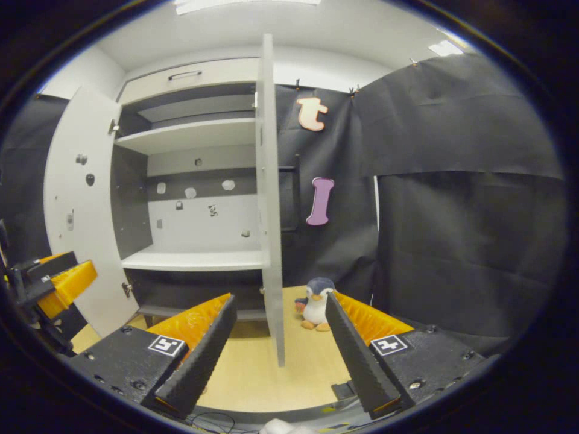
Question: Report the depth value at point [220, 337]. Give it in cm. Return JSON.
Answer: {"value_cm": 9.3}

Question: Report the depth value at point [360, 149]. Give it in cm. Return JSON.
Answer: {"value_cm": 105.7}

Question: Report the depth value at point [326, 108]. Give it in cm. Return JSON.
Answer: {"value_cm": 99.8}

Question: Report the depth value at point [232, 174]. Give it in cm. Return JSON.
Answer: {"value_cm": 70.1}

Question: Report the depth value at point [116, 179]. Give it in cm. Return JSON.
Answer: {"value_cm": 41.4}

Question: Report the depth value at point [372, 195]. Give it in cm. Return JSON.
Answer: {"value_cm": 110.5}

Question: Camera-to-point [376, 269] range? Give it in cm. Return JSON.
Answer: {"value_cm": 109.7}

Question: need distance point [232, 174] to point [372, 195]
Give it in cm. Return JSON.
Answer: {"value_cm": 83.1}

